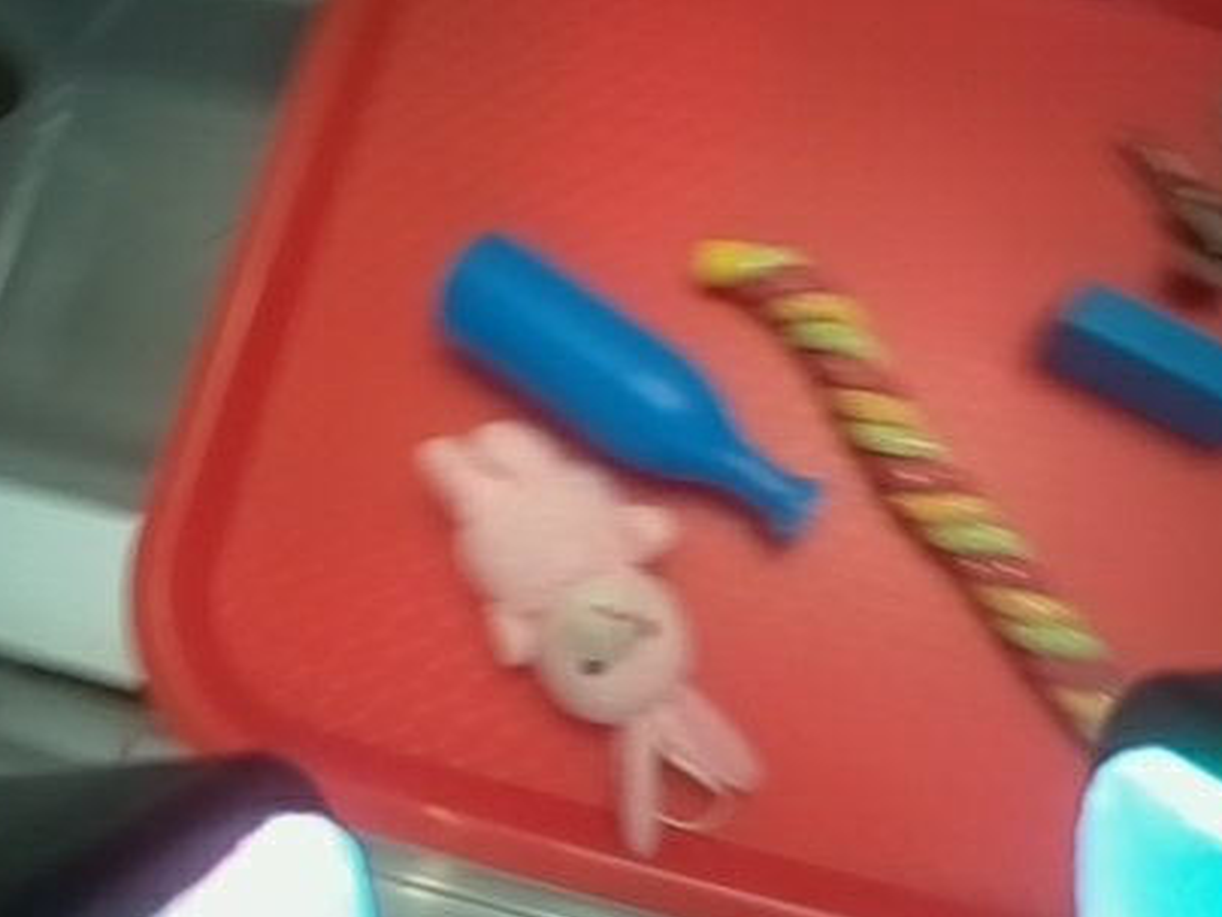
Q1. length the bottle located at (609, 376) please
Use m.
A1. close to 0.11 m

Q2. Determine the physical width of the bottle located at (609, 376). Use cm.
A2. Something like 3 cm.

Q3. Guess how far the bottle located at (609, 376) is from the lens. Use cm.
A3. About 24 cm from the camera.

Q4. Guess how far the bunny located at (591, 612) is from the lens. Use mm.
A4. Approximately 225 mm.

